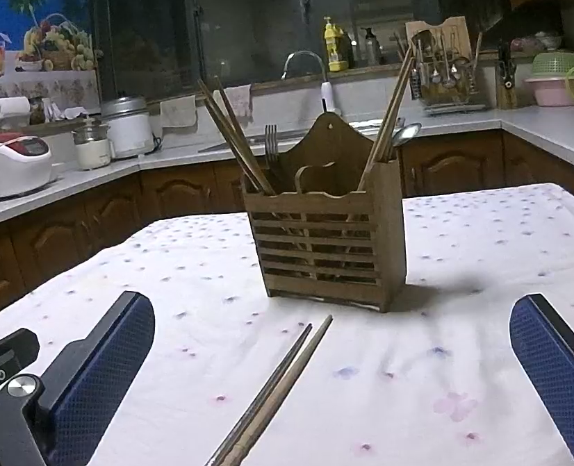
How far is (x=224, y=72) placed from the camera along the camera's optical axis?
220.3 centimetres

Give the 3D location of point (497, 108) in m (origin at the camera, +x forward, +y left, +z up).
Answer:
(1.628, -0.907, 0.519)

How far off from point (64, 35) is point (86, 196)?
1.278 m

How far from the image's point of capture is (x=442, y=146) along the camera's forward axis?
4.400 feet

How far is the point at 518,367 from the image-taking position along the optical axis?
259 millimetres

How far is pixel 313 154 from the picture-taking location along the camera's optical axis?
0.445m

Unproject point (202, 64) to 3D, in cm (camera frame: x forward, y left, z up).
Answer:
(223.2, 48.8, 92.2)

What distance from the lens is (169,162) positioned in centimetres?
163.5

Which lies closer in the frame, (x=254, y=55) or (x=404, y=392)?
(x=404, y=392)

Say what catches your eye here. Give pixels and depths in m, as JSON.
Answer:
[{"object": "flowery tablecloth", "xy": [460, 459], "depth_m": 0.201}, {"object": "wooden utensil holder", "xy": [329, 244], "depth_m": 0.397}]

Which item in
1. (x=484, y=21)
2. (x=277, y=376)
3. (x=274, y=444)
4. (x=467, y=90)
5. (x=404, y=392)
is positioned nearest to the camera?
(x=274, y=444)

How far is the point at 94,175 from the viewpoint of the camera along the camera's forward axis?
4.997ft

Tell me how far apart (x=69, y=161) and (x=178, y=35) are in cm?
97.2

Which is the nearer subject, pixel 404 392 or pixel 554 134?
pixel 404 392

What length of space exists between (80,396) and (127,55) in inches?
105.48

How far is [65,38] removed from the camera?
203.4 centimetres

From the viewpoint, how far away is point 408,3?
5.975 ft

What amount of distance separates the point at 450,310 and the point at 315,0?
2.024 meters
